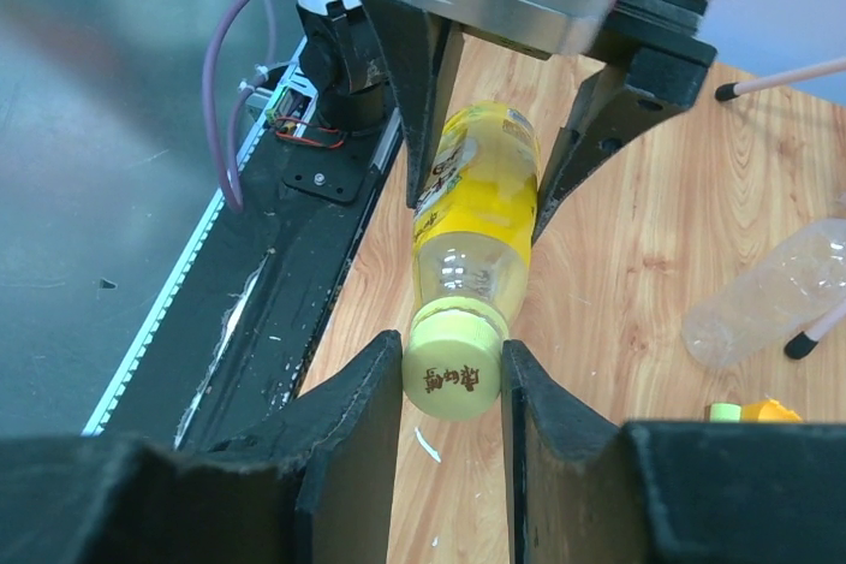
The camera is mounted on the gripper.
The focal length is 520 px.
### How far are the yellow cap located at [451, 379] and the yellow bottle located at [480, 180] from each other (centimetres)? Answer in JSON.
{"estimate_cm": 9.6}

### width of the yellow bottle (centimetres)? Answer in JSON.
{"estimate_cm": 4.3}

### Which of the yellow bottle or the yellow cap is the shorter distance from the camera? Answer in JSON.
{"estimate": "yellow cap"}

